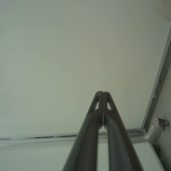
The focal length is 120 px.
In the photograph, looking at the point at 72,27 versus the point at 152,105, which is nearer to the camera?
the point at 72,27

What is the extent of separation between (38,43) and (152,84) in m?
0.69

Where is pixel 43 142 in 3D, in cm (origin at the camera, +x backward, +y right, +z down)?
(-82.2, -27.9, 39.1)

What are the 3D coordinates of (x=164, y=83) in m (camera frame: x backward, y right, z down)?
(-0.703, 0.513, -0.011)

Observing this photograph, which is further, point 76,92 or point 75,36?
point 76,92

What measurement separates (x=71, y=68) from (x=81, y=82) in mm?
103

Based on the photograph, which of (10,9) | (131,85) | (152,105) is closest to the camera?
(10,9)

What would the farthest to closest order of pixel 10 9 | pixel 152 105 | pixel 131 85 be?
pixel 152 105
pixel 131 85
pixel 10 9

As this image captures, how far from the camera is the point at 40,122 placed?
866mm

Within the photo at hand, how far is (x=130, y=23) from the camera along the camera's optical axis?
0.53 m

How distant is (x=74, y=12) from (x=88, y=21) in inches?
2.82

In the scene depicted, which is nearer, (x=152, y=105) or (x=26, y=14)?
(x=26, y=14)

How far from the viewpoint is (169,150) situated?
0.65 meters

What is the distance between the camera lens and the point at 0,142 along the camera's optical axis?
2.714ft

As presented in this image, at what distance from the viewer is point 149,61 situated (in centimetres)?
62.2

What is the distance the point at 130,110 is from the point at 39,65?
25.62 inches

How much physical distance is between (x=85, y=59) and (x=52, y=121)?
0.51 m

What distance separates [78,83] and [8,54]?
393 millimetres

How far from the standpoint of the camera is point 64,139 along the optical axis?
2.728 feet

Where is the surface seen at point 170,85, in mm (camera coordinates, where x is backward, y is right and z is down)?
(-648, 513, -2)

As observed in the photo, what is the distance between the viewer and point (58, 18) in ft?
1.79

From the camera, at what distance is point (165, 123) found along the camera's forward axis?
0.66m

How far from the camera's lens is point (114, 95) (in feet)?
2.43
